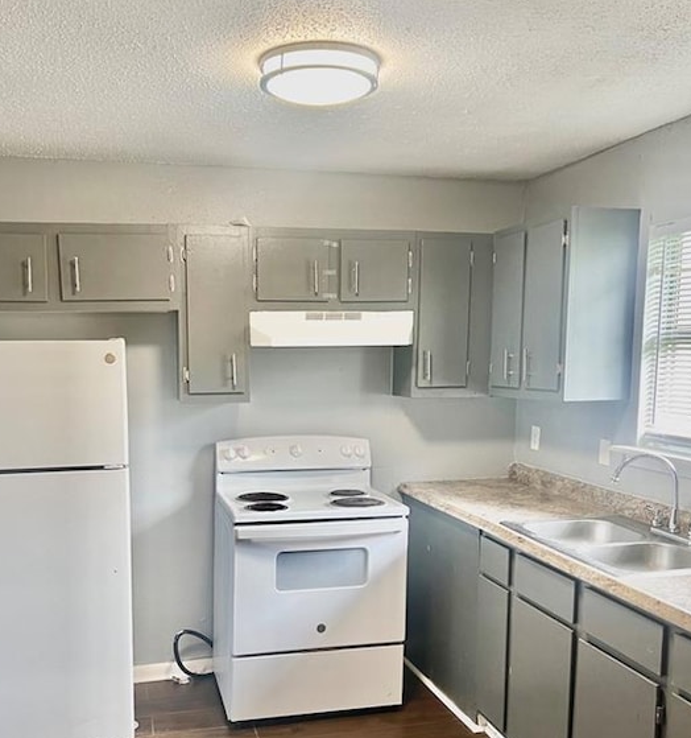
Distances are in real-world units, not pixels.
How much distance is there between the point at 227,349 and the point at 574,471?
1.70m

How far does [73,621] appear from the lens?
2634mm

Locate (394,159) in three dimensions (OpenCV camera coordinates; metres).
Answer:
(0.23, -0.98, 3.16)

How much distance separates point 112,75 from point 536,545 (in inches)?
83.0

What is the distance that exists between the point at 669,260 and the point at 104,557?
8.15ft

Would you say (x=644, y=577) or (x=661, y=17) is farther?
(x=644, y=577)

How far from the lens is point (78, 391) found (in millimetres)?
2607

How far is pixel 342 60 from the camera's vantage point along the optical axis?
1877 mm

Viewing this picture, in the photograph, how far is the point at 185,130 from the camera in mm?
2653

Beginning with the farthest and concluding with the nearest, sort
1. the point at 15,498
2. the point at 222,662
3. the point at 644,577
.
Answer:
the point at 222,662 > the point at 15,498 > the point at 644,577

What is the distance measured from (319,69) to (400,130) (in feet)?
2.86

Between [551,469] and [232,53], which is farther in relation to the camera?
[551,469]

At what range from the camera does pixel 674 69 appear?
6.83ft

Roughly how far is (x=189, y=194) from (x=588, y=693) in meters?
2.62

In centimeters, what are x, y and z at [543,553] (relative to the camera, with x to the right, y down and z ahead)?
(68, 64, 240)

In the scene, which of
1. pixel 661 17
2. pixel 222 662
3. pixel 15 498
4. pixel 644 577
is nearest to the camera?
pixel 661 17

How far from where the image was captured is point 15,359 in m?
2.53

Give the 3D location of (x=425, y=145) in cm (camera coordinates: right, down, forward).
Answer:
(34, -97, 294)

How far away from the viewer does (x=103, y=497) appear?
265 cm

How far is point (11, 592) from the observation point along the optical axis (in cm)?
256

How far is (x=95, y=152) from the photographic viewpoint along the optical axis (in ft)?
9.70

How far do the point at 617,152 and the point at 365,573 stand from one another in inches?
83.0

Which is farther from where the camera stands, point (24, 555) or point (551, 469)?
point (551, 469)
